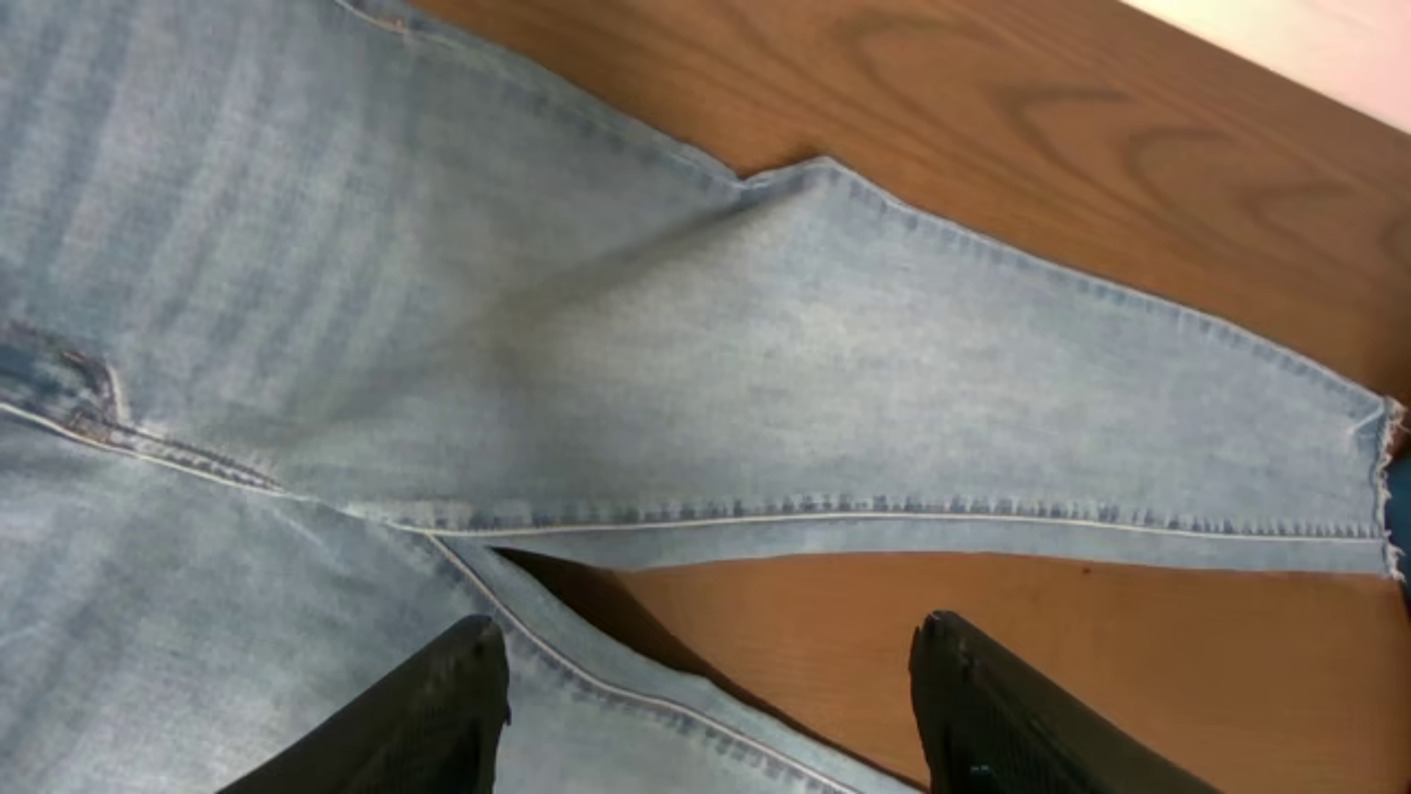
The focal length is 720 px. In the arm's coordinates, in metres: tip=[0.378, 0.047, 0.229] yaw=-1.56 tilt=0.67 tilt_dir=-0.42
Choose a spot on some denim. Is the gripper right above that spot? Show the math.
Denim: pixel (424, 329)
Where the gripper would land: (539, 544)
Offset right in the image ≈ -0.054 m
Offset up in the image ≈ 0.095 m
Image right, in the arm's axes = (cos(yaw), sin(yaw)) = (cos(-1.56), sin(-1.56)) = (0.011, -1.000)
Image up, in the arm's axes = (-sin(yaw), cos(yaw)) = (1.000, 0.011)
Move = offset right × image right + offset up × image up = -0.054 × (0.011, -1.000) + 0.095 × (1.000, 0.011) = (0.094, 0.055) m
Goal = tip + move = (0.378, 0.047) + (0.094, 0.055) = (0.472, 0.102) m
Length of the move = √(0.094² + 0.055²) = 0.109 m
Lined up (within 0.02 m)? 0.109 ≥ 0.02, so no
